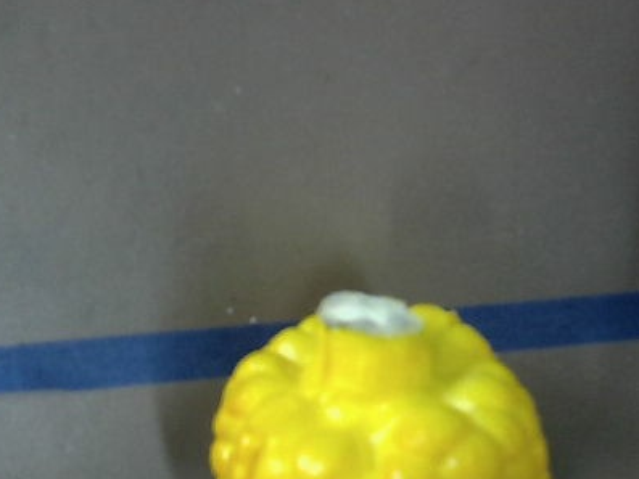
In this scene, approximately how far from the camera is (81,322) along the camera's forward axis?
0.422 feet

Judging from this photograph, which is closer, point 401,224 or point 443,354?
point 443,354

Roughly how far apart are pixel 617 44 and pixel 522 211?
0.101ft

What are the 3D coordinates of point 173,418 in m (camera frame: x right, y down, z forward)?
(-0.027, 0.033, 0.136)

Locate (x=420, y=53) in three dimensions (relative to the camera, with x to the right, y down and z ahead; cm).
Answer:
(1.6, -3.0, 12.1)

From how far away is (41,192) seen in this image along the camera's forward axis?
12.1 centimetres

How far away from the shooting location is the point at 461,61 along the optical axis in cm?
12.2

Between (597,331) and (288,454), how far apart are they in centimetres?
7.6

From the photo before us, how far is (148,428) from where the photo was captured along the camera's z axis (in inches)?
5.36

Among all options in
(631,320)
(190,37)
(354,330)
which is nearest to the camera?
(354,330)

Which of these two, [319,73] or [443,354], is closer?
[443,354]

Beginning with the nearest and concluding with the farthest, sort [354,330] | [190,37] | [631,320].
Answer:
[354,330] → [190,37] → [631,320]

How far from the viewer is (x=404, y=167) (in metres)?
0.126

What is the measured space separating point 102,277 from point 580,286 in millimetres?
85

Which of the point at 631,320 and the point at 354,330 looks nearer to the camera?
the point at 354,330

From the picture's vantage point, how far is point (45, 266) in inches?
4.92

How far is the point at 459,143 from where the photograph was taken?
0.126 m

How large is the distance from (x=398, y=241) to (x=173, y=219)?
0.039 m

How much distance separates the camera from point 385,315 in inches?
3.95

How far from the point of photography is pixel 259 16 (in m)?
0.116

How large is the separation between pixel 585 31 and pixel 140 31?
0.070 meters

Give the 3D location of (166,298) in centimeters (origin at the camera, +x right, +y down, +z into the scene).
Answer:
(-2.7, 1.0, 12.9)
